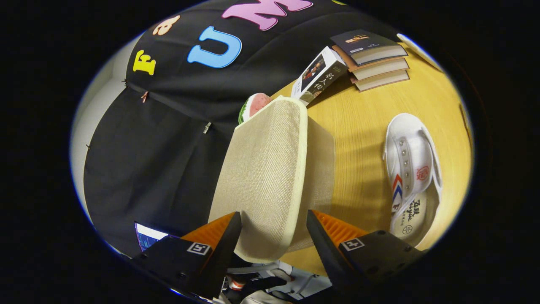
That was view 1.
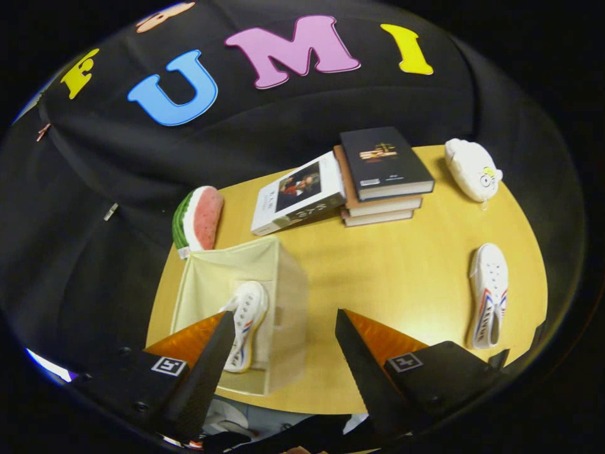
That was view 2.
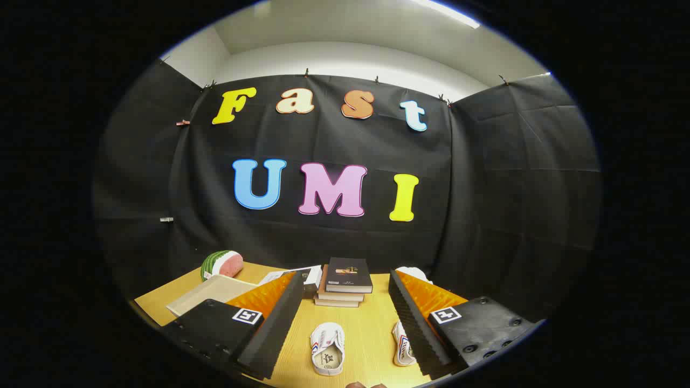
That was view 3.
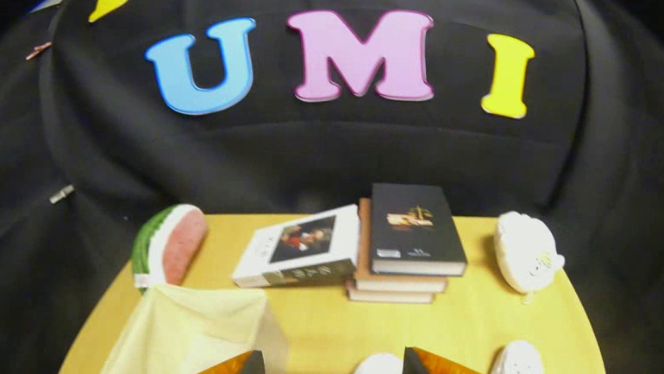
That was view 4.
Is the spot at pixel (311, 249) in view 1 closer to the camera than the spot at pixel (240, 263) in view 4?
Yes
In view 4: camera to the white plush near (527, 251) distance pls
Approx. 18.0 inches
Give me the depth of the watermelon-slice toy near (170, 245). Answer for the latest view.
Approx. 21.2 inches
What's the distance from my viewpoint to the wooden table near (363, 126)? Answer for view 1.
Approx. 10.6 inches
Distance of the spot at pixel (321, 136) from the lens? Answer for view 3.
Approx. 37.1 inches
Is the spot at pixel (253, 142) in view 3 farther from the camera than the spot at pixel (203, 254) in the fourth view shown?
Yes
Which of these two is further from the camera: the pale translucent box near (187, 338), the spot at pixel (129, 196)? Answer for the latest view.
The spot at pixel (129, 196)
